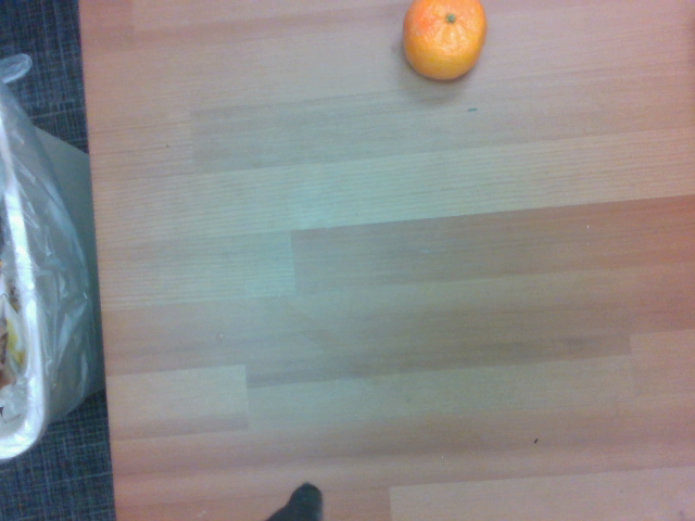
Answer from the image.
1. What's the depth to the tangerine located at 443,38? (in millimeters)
391 mm
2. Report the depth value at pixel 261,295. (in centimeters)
41.5 cm
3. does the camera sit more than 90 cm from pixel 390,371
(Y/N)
N
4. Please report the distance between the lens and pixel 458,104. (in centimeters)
41.8 cm
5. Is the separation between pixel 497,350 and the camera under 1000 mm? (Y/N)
Y
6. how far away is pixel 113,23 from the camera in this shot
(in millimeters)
429 mm
